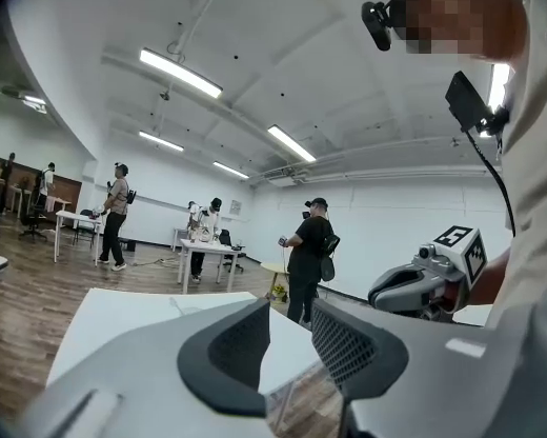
Between the point at (281, 289) and the point at (302, 172), which is at greater depth?
The point at (302, 172).
Between the point at (299, 86) and the point at (403, 200), which is at greater depth?
The point at (403, 200).
Between the point at (244, 146) and the point at (162, 272), which is at greater depth?
The point at (244, 146).
The point at (299, 86) to the point at (162, 272), how far? Round it.
Approximately 4.3 m.
Camera distance of the point at (155, 227)? Round it.
Approximately 4.7 m.
Length of the straight line joining the point at (403, 200) and the point at (155, 227)? Round it.
Approximately 7.0 m.
